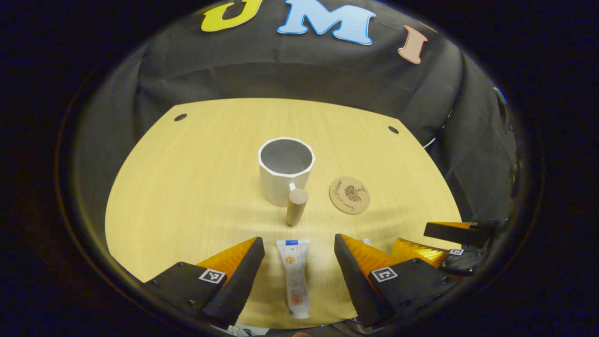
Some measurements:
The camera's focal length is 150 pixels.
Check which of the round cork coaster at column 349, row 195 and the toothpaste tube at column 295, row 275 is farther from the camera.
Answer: The round cork coaster
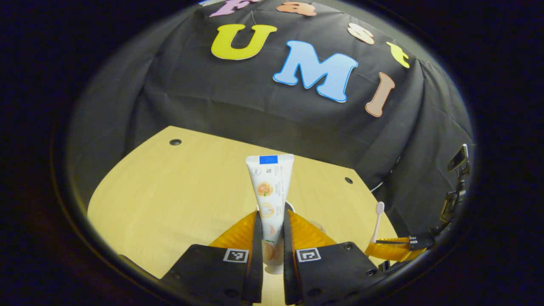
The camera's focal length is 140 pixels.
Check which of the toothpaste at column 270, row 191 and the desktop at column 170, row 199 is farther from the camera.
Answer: The desktop
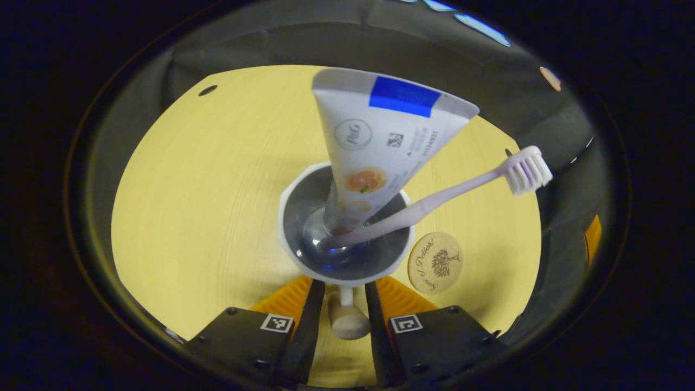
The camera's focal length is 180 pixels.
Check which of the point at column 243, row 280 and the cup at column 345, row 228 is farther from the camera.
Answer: The point at column 243, row 280
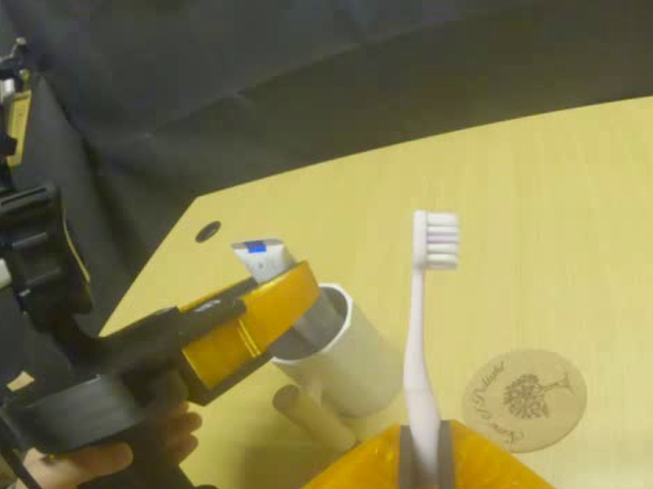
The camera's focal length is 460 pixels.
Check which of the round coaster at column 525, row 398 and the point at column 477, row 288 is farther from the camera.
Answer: The point at column 477, row 288
